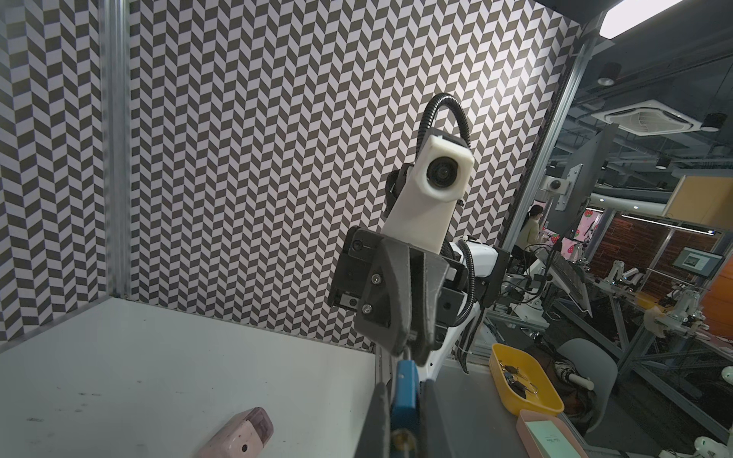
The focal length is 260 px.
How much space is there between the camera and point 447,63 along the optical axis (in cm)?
61.8

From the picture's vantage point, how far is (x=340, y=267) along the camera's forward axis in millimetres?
193

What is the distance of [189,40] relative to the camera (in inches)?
21.99

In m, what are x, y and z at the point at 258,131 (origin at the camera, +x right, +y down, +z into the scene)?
(-0.337, -0.277, 0.628)

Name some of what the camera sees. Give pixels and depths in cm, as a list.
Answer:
- pink block (238, 436): 38.6 cm

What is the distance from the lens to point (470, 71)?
2.061 feet

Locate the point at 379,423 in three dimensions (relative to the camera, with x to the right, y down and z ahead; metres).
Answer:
(-0.005, 0.045, 0.073)

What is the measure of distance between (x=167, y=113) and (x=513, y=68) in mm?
834

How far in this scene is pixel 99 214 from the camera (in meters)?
0.607

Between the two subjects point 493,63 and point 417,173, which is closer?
point 417,173

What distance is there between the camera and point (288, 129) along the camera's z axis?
63.4cm

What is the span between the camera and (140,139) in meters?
0.608

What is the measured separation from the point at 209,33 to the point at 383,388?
0.789 metres

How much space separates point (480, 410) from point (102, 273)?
3.358 feet

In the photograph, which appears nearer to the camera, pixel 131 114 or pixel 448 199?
pixel 448 199

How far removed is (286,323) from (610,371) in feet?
3.956

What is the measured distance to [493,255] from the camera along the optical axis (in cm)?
51.7

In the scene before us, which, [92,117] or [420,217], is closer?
[420,217]
